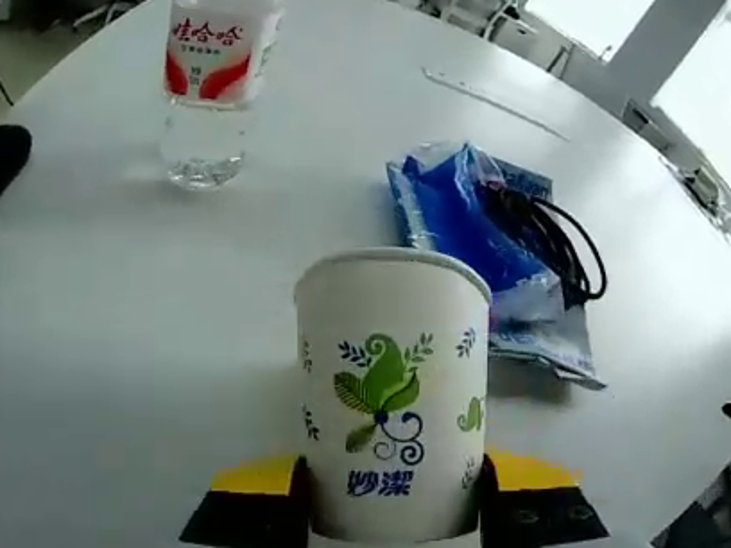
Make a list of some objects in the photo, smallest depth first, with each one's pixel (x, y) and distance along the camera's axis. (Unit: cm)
blue plastic package: [439, 205]; 24.2 cm
black cable: [527, 221]; 28.1 cm

